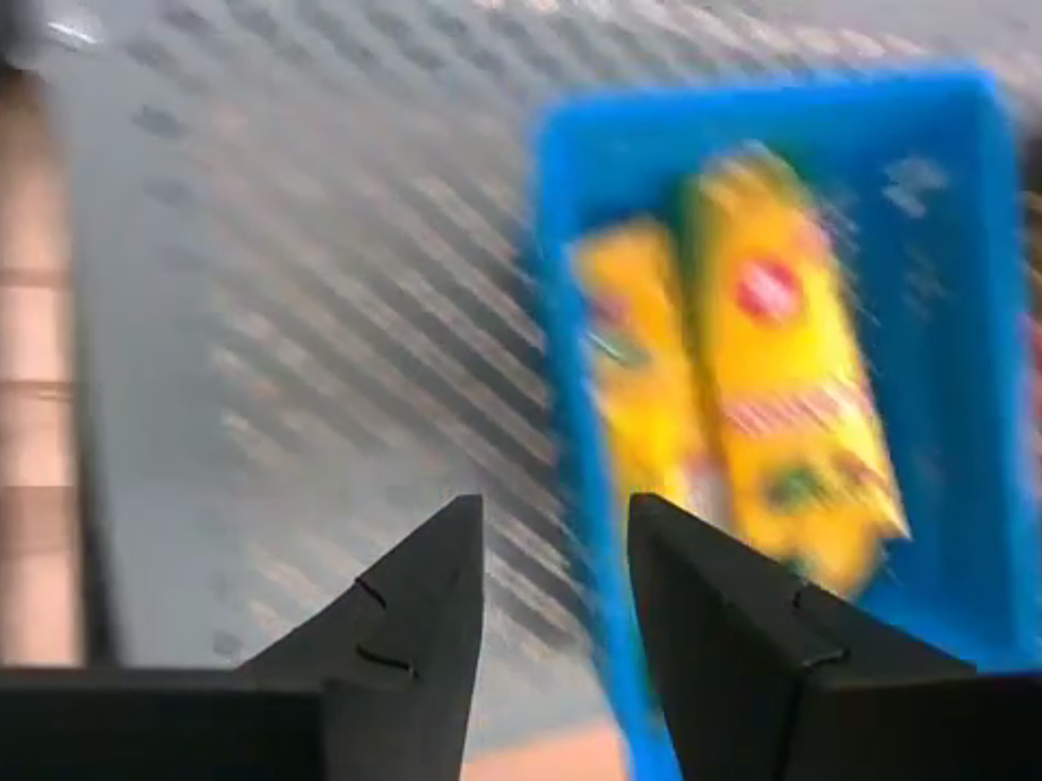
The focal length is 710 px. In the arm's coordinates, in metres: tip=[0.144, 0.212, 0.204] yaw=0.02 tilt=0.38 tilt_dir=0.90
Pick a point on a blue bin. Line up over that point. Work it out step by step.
Blue bin: pixel (897, 139)
Going straight down, the gripper lands at: (404, 413)
Offset right in the image ≈ 0.146 m
Offset up in the image ≈ 0.094 m
Image right, in the arm's axes = (cos(yaw), sin(yaw)) = (cos(0.02), sin(0.02)) = (1.000, 0.020)
Image up, in the arm's axes = (-sin(yaw), cos(yaw)) = (-0.020, 1.000)
Move = offset right · image right + offset up · image up = 0.146 · (1.000, 0.020) + 0.094 · (-0.020, 1.000) = (0.144, 0.097) m
Target = tip + move = (0.144, 0.212) + (0.144, 0.097) = (0.288, 0.309) m
Distance to move = √(0.144² + 0.097²) = 0.174 m
Lined up before the move (within 0.02 m)? 0.174 ≥ 0.02, so no
